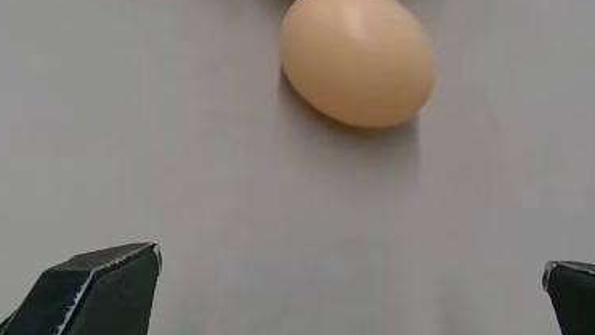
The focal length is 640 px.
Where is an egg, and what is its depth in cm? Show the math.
Pixel: (358, 58)
Edge pixels: (281, 54), (433, 54)
Size in pixels = 433 - 281 = 152 px
Actual size ≈ 4.3 cm
Distance from the camera = focal length · actual size / size in pixels = 640 · 4.3 / 152 = 18.1 cm
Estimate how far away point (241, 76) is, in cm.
19.0
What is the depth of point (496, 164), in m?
0.20
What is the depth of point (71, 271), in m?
0.07
